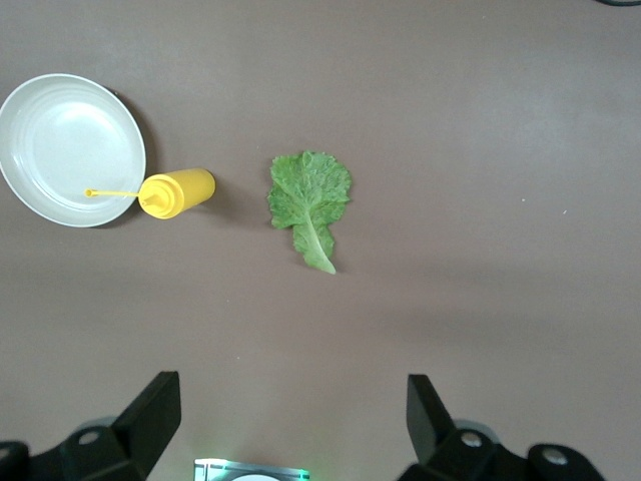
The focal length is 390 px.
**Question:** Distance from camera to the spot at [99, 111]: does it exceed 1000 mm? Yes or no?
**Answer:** No.

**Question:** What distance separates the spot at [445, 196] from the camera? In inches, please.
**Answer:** 21.7

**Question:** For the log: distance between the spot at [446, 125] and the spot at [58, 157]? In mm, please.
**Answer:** 537

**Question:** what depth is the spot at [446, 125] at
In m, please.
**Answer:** 0.529

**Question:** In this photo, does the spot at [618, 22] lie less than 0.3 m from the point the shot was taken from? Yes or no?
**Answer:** No.

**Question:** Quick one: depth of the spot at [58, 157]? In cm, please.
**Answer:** 53.2

